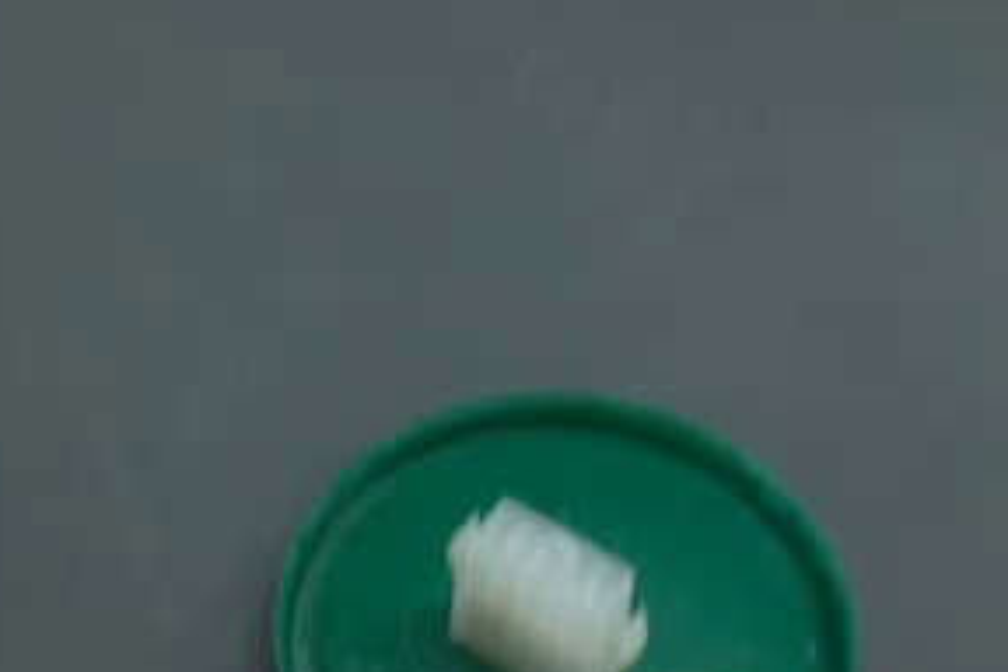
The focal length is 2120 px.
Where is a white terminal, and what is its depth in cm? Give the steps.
Location: (540, 600)
Opposite edges: (448, 551), (636, 659)
Apparent size = sqrt((636 - 448)^2 + (659 - 551)^2) = 217 px
Real size ≈ 3.2 cm
Distance = focal length * real size / apparent size = 2120 * 3.2 / 217 = 31.3 cm
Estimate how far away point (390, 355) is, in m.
0.361
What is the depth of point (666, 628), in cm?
32.3
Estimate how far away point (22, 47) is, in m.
0.412
